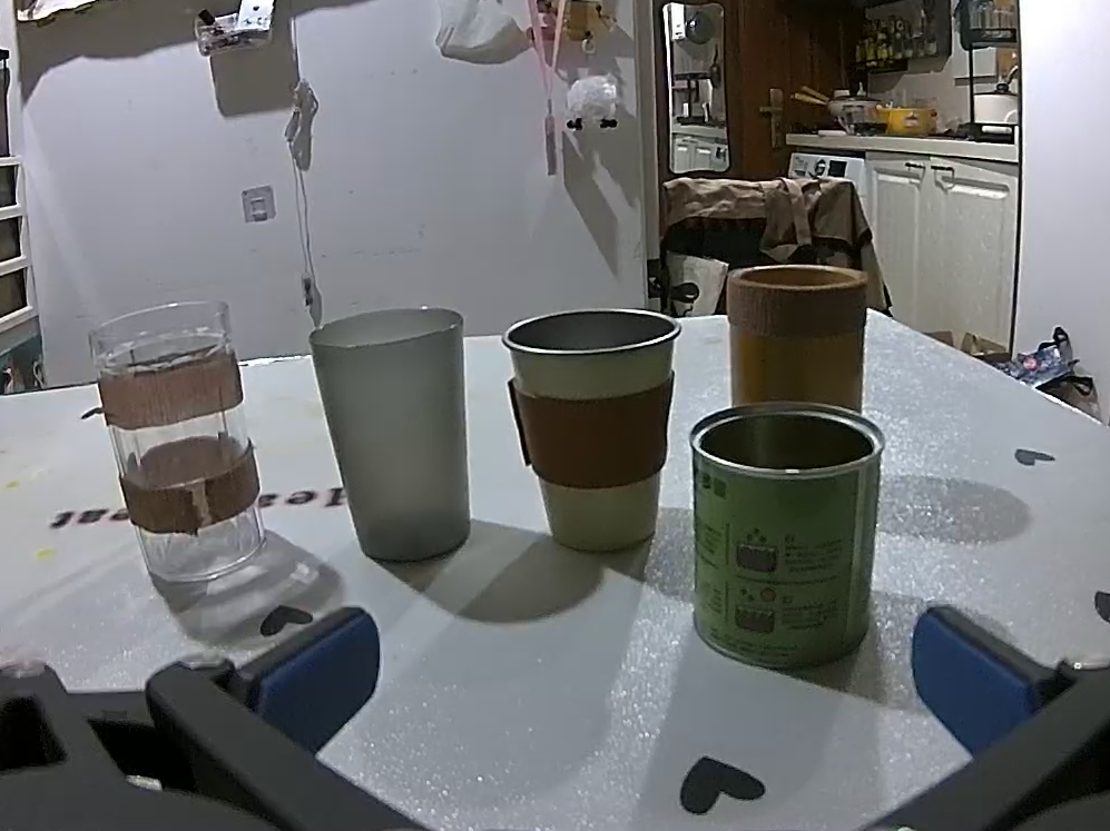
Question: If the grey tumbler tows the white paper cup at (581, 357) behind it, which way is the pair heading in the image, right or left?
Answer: Left.

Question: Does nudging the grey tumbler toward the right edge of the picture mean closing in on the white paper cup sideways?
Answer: Yes.

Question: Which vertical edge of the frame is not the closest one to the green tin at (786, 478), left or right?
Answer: Left.

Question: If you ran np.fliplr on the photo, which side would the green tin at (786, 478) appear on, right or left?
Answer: Left.

